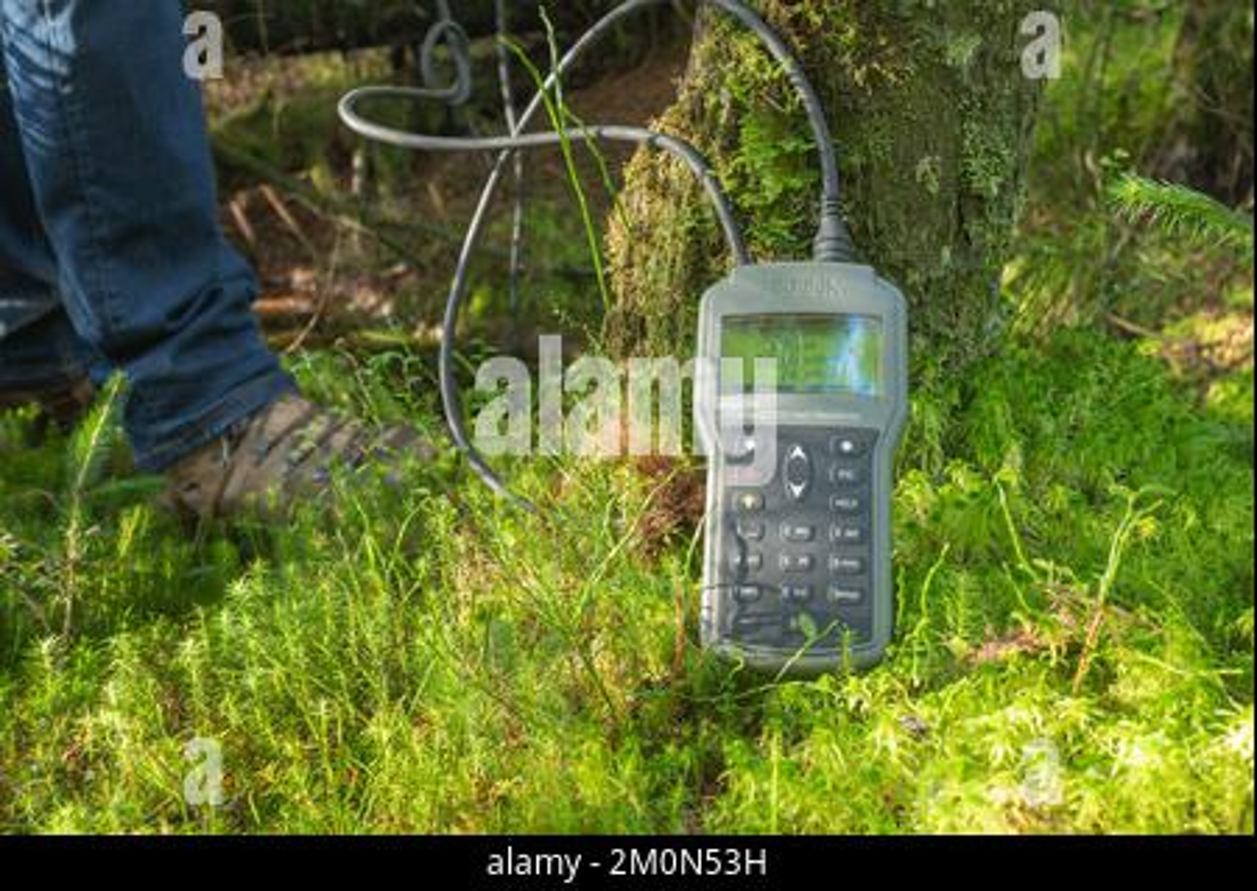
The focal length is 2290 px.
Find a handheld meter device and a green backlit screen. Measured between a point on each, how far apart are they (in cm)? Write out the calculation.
Handheld meter device: at (800, 462), depth ≈ 102.7 cm
Green backlit screen: at (805, 353), depth ≈ 103.6 cm
Gap across the image ≈ 4.9 cm
Depth gap = 103.6 − 102.7 = 0.9 cm
Total distance = √(gap across the image² + depth gap²) = √(4.9² + 0.9²) = 5.0 cm
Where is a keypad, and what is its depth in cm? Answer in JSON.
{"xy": [803, 540], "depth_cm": 101.6}
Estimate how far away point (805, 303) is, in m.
1.035
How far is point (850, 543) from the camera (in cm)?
100.9
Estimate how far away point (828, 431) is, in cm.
103.1
